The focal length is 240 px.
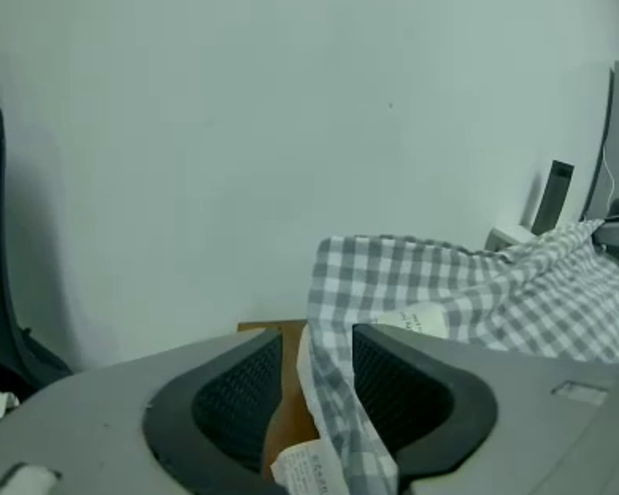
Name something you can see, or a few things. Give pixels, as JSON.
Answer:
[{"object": "small white label", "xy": [307, 478]}]

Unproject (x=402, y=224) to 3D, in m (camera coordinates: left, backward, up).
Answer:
(-0.214, -0.531, 0.049)

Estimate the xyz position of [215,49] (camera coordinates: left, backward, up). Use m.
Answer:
(0.157, -0.291, 0.317)

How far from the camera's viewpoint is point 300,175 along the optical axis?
432mm

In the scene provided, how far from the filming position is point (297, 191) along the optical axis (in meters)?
0.448

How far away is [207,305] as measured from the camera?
0.553 meters

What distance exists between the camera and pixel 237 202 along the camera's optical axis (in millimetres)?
437

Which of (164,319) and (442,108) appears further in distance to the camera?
(164,319)

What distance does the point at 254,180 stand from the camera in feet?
1.381

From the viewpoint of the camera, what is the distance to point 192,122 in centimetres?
34.7

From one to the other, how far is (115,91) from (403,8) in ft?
1.825

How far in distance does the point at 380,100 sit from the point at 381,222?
258 mm

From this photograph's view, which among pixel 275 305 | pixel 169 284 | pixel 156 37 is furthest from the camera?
pixel 275 305

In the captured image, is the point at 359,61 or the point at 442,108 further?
the point at 442,108

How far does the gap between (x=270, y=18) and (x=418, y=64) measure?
0.291m

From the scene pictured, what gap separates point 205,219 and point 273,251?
0.154 m

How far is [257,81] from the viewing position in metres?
0.332

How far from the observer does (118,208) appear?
1.303 feet
